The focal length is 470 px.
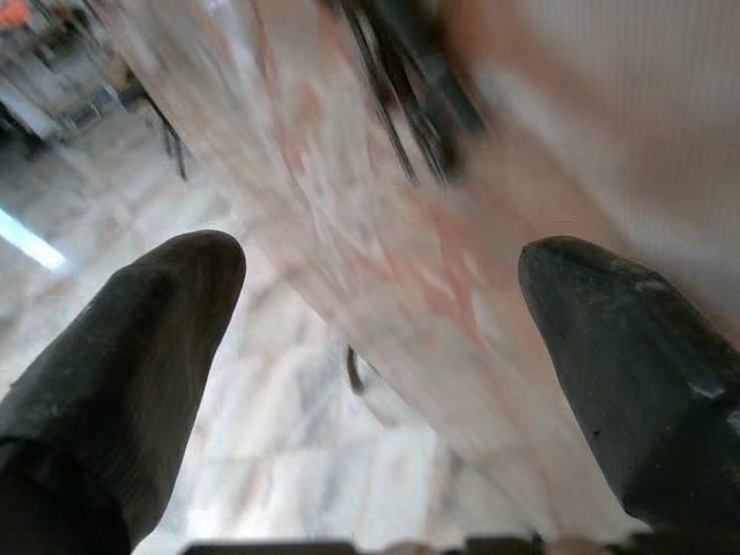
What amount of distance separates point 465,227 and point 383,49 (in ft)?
0.186

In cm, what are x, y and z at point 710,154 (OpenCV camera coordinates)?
(5.3, -1.8, 7.1)

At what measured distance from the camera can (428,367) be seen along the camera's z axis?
0.315 m

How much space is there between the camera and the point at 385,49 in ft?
0.359

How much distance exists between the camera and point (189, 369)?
2.93 inches

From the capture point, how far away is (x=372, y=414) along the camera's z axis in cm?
98.9

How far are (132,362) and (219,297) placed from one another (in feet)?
0.100

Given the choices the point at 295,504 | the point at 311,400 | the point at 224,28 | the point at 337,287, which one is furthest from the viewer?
the point at 311,400

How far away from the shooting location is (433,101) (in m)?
0.110

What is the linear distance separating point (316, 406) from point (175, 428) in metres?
1.065

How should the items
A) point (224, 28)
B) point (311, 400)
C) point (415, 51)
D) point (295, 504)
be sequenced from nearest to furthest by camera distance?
1. point (415, 51)
2. point (224, 28)
3. point (295, 504)
4. point (311, 400)

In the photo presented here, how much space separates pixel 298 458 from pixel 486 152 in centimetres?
101.4

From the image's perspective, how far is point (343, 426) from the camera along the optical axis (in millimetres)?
1008

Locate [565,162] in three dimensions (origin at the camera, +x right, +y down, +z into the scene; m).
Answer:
(0.041, -0.023, 0.096)

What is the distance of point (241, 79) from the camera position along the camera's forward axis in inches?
9.07

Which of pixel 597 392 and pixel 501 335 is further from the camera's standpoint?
pixel 501 335

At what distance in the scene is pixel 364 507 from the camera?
0.855m

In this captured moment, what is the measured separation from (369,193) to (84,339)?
5.56 inches

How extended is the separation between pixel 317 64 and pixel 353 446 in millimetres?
917

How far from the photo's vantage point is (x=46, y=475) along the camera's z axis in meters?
0.055

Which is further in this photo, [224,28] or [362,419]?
[362,419]

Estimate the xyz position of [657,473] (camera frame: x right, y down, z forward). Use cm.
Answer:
(3.9, 2.8, 6.3)

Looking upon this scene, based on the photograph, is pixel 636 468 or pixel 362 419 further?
pixel 362 419
